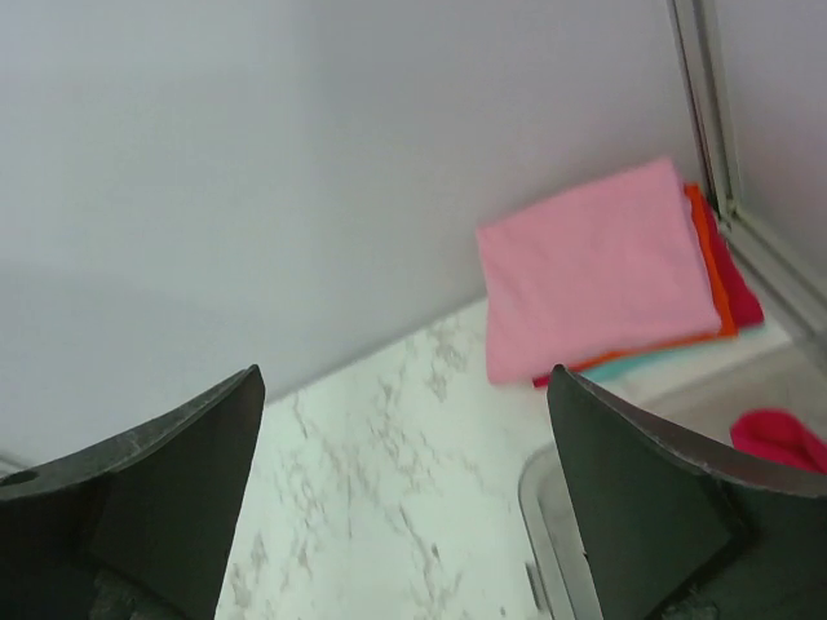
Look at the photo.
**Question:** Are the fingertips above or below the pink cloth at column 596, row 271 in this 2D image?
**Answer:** Below

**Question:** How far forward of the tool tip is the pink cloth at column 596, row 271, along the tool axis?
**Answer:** About 29.2 cm

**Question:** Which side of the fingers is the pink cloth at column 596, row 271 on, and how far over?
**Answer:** Right 19.8 cm

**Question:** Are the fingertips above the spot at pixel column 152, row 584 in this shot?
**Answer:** Yes

